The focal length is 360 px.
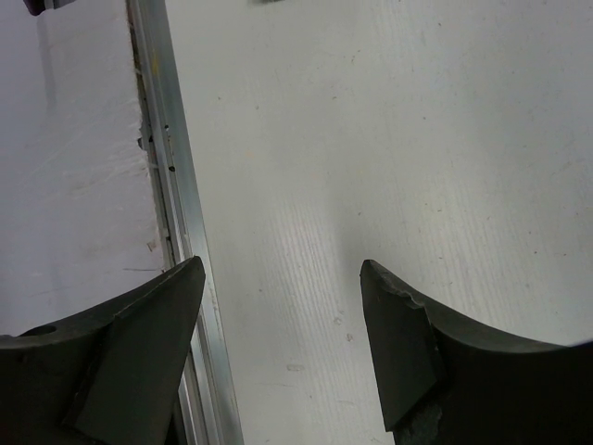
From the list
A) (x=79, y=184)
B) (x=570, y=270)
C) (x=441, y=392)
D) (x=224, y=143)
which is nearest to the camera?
(x=441, y=392)

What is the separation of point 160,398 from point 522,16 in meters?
0.322

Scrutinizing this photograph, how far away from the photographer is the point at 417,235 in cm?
27.0

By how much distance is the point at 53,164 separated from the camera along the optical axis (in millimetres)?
368

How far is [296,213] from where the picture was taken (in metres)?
0.296

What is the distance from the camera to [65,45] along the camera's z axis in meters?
0.369

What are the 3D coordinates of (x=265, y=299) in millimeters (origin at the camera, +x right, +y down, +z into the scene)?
(-26, 59, 301)

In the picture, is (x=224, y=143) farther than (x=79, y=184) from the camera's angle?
No

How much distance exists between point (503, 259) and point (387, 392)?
0.622 ft

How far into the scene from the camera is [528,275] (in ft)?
0.819

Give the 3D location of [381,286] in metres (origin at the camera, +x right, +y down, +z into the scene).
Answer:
(0.027, 0.019, 0.117)

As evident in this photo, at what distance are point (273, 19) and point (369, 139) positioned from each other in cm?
13.6

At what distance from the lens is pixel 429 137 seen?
0.271 metres

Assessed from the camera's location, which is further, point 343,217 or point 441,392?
point 343,217

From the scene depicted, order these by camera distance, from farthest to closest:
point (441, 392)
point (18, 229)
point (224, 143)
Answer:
point (18, 229) → point (224, 143) → point (441, 392)

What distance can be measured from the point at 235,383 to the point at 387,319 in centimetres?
23.6

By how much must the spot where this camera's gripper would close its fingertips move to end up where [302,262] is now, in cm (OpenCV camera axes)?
(1.1, 1.1, 14.4)

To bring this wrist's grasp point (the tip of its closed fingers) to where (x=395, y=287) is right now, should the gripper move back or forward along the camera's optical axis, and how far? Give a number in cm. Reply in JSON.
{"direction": "back", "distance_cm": 3.8}

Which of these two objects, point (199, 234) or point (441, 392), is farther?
point (199, 234)

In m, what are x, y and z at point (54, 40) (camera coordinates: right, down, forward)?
(-0.253, -0.196, 0.374)

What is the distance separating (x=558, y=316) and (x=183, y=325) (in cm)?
24.9

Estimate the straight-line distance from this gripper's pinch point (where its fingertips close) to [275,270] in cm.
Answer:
15.1

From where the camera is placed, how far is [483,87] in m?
0.262

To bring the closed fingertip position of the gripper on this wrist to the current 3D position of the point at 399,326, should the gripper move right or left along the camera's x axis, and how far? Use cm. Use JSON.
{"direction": "right", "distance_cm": 3.4}

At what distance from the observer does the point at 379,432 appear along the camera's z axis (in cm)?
27.2

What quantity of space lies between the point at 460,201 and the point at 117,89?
32.5 cm

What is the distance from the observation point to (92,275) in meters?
0.346
